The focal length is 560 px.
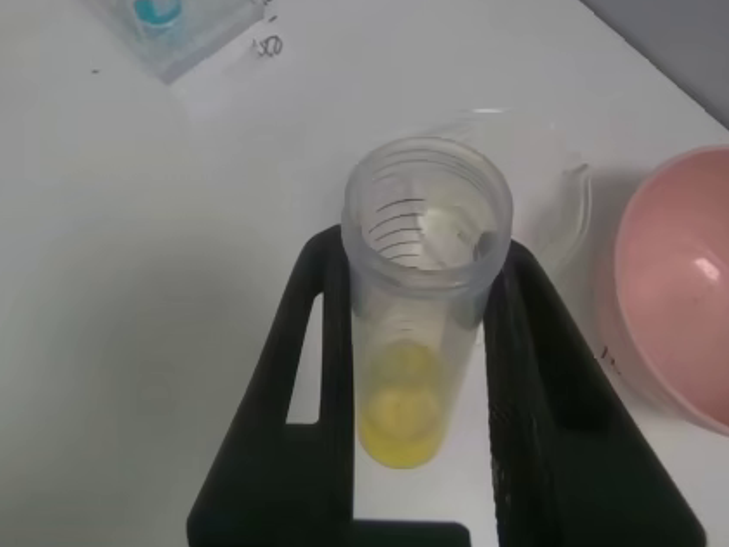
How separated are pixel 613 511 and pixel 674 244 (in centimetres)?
30.5

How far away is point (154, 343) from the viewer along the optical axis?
305 mm

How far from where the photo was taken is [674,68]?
37.7cm

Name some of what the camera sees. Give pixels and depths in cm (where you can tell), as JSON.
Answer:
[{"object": "beaker", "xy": [546, 191]}, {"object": "yellow tube", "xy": [414, 331], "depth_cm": 11.5}]

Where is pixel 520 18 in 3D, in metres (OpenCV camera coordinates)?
(0.108, -0.177, 0.388)

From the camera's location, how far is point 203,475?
0.288m

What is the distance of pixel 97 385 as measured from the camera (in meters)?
0.296

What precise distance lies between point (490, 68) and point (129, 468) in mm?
325

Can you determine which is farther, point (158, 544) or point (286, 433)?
point (158, 544)

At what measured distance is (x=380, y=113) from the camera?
357 mm

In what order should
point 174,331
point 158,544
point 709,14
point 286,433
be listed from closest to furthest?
1. point 286,433
2. point 158,544
3. point 174,331
4. point 709,14

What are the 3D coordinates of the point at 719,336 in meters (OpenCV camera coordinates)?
(0.204, 0.036, 0.319)

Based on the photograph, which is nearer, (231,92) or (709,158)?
(709,158)

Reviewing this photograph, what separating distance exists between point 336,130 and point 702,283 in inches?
9.31

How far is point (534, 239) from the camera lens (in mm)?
340

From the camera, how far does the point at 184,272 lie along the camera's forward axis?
12.48 inches

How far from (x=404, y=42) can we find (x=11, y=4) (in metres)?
0.252

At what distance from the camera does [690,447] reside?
31.5 cm
